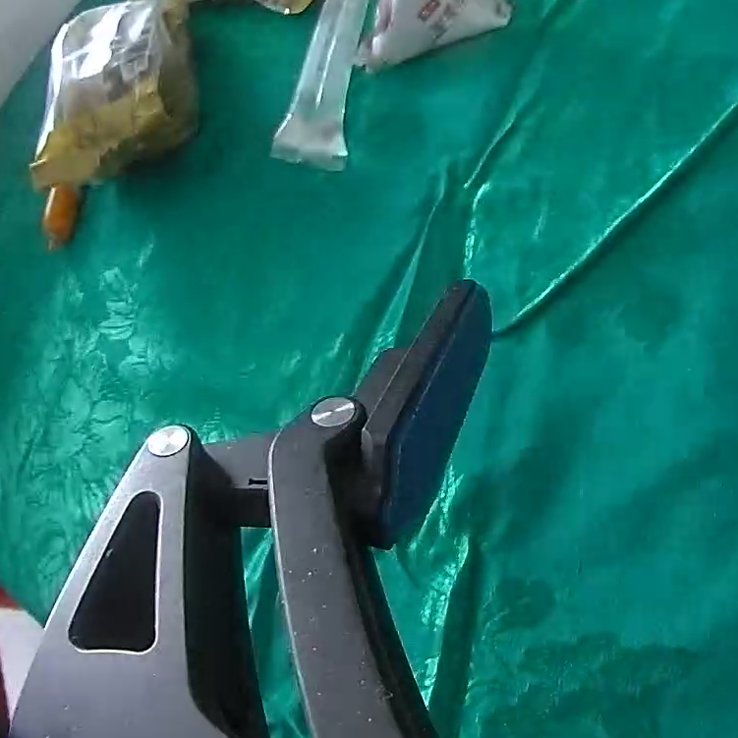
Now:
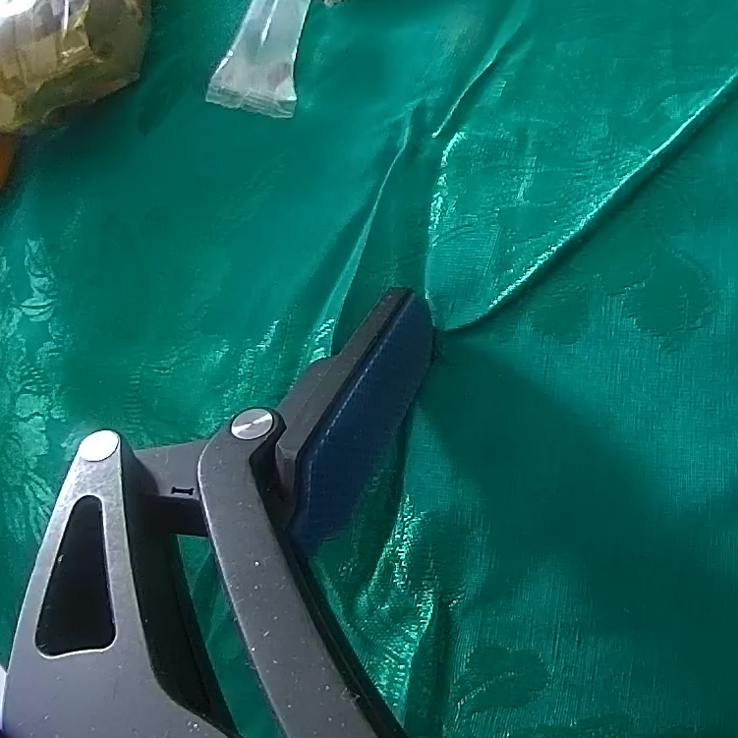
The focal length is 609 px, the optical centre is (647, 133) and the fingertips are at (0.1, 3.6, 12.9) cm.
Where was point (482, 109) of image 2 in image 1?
[504, 163]
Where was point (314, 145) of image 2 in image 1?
[365, 194]
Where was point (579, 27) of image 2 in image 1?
[582, 93]
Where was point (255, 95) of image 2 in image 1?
[312, 151]
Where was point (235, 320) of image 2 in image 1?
[305, 334]
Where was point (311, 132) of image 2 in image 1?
[361, 183]
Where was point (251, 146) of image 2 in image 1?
[310, 194]
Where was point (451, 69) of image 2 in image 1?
[478, 130]
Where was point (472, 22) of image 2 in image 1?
[493, 89]
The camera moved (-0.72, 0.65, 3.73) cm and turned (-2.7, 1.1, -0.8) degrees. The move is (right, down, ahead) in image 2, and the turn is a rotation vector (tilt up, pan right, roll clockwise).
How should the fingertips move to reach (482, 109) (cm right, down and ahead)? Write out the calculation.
Match in image 1: (504, 163)
Lens distortion: too large to triangulate
Estimated depth ≈ 15.2 cm
Right of the camera = (x − centre x) × depth / focal length = (482 − 647) × 15.2 / 609 = -4.1 cm
Down from the camera = (y − centre y) × depth / focal length = (109 − 133) × 15.2 / 609 = -0.6 cm
Offset = (right, down, depth) − fingertips = (-4.1, -0.6, 15.2) − (0.1, 3.6, 12.9) = (-4.2, -4.2, 2.3) cm
Between the fingers? no
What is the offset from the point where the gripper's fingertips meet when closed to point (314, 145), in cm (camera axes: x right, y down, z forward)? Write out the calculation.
Match in image 1: (365, 194)
Lens distortion: too large to triangulate
Estimated depth ≈ 14.5 cm
Right of the camera ≈ -8.9 cm
Down from the camera ≈ 0.3 cm
Offset = (right, down, depth) − fingertips = (-8.9, 0.3, 14.5) − (0.1, 3.6, 12.9) = (-9.0, -3.3, 1.6) cm
Between the fingers? no
